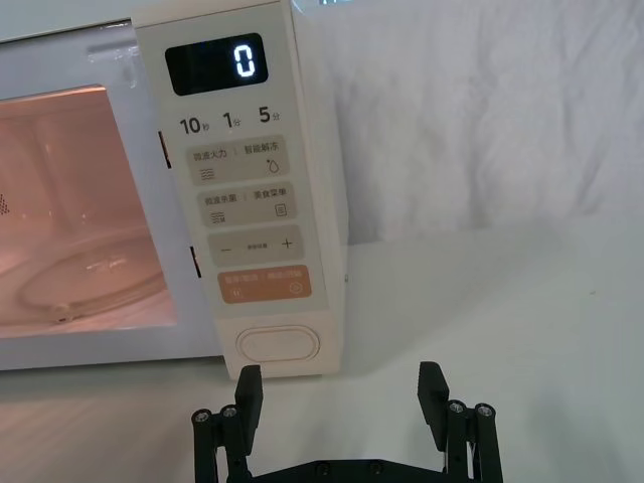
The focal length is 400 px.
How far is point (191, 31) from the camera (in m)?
0.200
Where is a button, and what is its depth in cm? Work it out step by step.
Position in the image: (296, 342)
Edges: (238, 346), (319, 342)
Span in the image = sqrt((319 - 238)^2 + (346 - 342)^2) = 81 px
True span: about 5.6 cm
Distance = focal length * true span / span in the image = 400 * 5.6 / 81 = 27.7 cm
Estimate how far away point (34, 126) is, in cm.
51.0
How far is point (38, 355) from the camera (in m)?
0.332
